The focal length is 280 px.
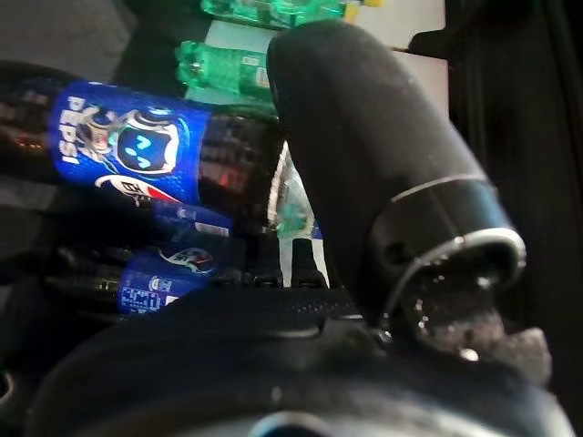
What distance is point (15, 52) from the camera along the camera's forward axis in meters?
0.181

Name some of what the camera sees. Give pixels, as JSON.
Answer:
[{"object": "blue label", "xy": [138, 150]}]
